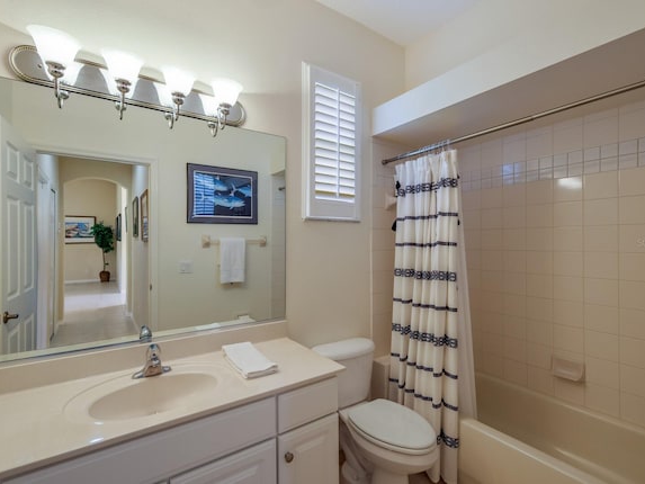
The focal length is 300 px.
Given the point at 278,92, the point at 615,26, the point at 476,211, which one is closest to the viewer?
the point at 615,26

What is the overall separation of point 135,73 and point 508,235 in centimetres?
236

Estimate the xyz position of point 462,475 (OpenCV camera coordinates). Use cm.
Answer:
(74, 123, 162)

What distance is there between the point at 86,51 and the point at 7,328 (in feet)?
3.67

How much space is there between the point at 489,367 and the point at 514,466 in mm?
928

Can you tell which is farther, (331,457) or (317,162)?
(317,162)

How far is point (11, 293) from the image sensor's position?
114cm

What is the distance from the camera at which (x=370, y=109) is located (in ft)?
6.90

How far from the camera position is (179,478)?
3.06 feet

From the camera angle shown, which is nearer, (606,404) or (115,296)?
(115,296)

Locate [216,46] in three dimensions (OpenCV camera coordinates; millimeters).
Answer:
(-528, -972, 1512)

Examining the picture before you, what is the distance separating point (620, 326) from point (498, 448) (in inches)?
38.3

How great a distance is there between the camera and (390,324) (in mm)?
2216

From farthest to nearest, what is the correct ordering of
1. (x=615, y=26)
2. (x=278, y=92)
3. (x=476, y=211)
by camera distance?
(x=476, y=211)
(x=278, y=92)
(x=615, y=26)

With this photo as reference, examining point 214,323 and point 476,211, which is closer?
point 214,323

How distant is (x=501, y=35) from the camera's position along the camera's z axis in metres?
1.78

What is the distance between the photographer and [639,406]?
1.62 m

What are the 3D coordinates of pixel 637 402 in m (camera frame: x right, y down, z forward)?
(1.66, 0.85, 1.63)

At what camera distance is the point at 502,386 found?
6.95ft

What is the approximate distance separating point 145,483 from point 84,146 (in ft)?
4.06

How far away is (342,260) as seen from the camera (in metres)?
1.98

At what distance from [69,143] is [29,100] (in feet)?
0.58

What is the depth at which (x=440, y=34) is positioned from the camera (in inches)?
82.4
